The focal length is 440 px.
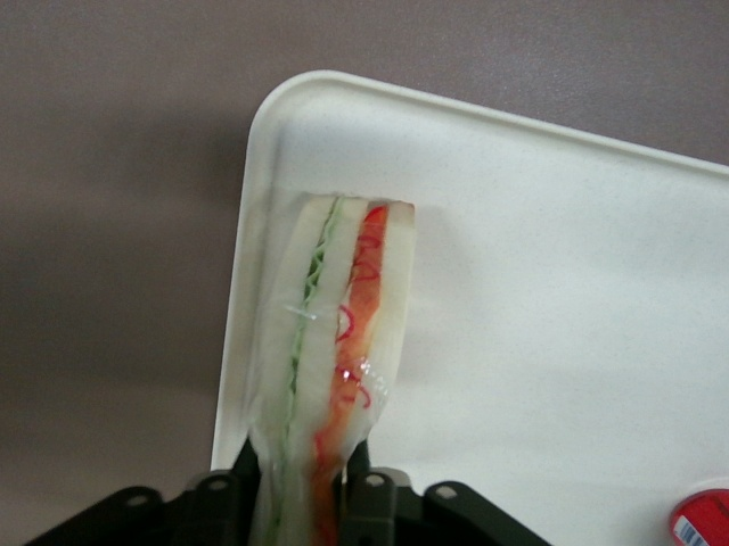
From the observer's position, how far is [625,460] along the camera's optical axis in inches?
9.62

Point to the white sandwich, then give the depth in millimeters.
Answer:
[329, 340], 135 millimeters

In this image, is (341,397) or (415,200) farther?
(415,200)

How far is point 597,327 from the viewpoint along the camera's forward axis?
8.67 inches

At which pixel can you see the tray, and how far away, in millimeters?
(548,340), 224 millimeters

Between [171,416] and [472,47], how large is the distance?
0.242 metres

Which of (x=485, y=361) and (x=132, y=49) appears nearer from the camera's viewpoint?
(x=132, y=49)

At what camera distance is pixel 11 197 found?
21.1 centimetres

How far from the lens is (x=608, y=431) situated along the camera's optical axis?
23.9 centimetres

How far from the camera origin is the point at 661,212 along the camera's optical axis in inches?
7.94

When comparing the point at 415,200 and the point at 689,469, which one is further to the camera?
the point at 689,469

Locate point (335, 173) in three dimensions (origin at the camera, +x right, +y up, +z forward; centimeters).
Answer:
(-1.5, 4.8, 20.1)

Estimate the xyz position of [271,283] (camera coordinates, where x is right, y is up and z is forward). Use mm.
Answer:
(-46, -2, 213)

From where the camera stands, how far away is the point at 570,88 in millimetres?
188

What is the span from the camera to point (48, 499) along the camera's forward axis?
271 mm

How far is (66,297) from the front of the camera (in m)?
0.227

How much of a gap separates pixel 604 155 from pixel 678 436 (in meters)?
0.160

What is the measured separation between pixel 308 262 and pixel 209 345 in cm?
11.1

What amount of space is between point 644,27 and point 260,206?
0.179 m
